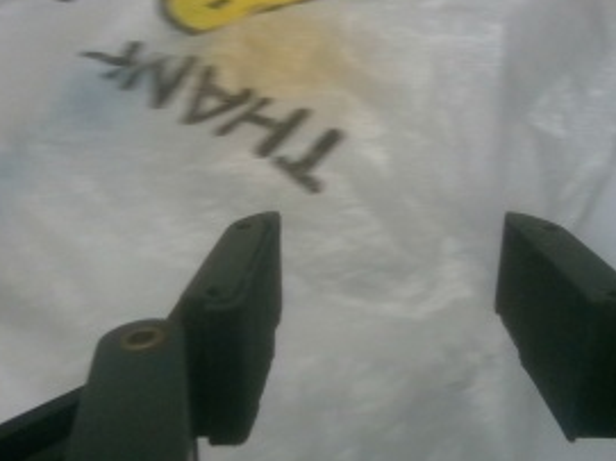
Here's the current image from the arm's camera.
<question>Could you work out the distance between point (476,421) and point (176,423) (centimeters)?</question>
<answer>About 14.4 cm</answer>
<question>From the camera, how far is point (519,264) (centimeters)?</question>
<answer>About 8.9 cm</answer>
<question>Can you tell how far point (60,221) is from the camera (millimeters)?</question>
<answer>About 214 mm</answer>
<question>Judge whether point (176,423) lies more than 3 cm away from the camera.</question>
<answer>Yep</answer>
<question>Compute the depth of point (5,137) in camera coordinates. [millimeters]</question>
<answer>About 248 mm</answer>
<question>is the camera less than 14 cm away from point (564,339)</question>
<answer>Yep</answer>
